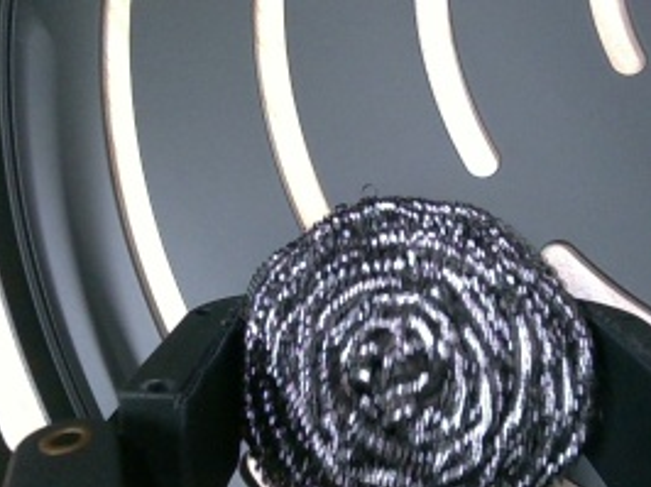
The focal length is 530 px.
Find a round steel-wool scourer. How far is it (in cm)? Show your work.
Position in the image: (422, 346)
Endpoints: (265, 477), (550, 274)
Size in the image = sqrt((550 - 265)^2 + (477 - 274)^2) = 350 px
Actual size: about 4.8 cm
Depth = focal length * actual size / size in the image = 530 * 4.8 / 350 = 7.3 cm
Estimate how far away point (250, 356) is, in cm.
7.6
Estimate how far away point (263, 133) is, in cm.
12.9
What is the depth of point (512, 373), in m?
0.066
